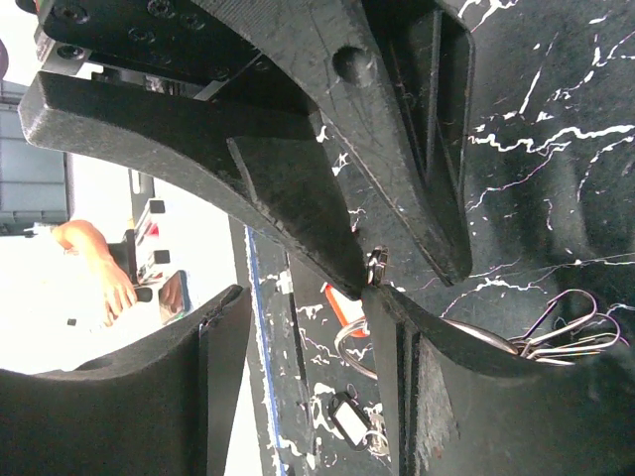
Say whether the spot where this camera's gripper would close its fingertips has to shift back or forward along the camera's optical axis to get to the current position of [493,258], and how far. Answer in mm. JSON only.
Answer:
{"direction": "forward", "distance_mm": 34}

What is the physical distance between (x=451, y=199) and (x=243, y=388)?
41.8 centimetres

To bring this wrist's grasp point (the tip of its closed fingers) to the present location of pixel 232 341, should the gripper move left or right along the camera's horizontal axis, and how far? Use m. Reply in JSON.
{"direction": "left", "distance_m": 0.021}

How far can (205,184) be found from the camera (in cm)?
11.9

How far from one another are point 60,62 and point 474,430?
0.118 m

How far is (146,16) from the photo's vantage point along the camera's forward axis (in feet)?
0.278

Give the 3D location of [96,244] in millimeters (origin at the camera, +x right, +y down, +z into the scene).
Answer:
(-505, 6, 884)

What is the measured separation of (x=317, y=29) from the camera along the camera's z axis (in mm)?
74

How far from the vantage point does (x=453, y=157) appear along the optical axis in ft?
0.403

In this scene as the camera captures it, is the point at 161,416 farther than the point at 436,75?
No

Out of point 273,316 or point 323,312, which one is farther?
point 273,316

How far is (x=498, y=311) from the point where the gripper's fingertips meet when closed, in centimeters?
10.0

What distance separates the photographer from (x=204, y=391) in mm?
96

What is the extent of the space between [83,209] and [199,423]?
2326 mm

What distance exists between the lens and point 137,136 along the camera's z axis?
9.9 centimetres

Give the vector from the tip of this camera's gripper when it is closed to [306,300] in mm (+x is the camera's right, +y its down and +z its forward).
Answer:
(-2, 34, 183)

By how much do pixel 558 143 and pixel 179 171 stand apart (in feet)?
0.476

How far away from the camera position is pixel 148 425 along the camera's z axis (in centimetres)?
6.3

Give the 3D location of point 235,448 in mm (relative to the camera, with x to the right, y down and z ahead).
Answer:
(-108, 271, 507)

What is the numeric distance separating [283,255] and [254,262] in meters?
0.066

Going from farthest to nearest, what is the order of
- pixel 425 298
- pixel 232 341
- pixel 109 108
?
pixel 425 298, pixel 232 341, pixel 109 108

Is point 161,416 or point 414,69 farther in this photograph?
point 414,69

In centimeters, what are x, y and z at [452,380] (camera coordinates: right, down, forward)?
(2.6, 2.6, 7.4)

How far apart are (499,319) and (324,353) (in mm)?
161

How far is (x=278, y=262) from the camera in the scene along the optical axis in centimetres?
38.0

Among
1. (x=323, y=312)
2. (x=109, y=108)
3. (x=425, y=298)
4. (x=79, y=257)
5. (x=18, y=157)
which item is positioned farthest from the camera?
(x=18, y=157)

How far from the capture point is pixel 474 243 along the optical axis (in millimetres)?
191
